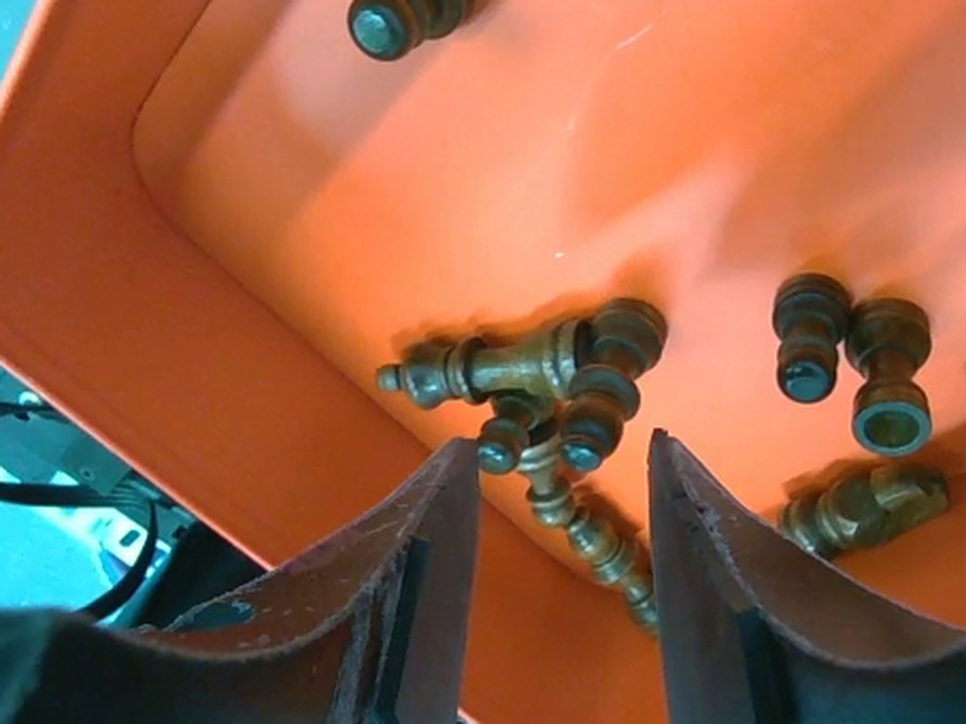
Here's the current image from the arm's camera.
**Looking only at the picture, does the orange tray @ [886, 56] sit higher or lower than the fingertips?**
Higher.

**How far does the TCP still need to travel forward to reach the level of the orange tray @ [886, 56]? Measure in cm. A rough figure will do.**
Roughly 5 centimeters.

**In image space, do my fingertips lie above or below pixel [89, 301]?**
Below.

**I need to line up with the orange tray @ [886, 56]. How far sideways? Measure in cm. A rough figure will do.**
Right: 6 centimeters.

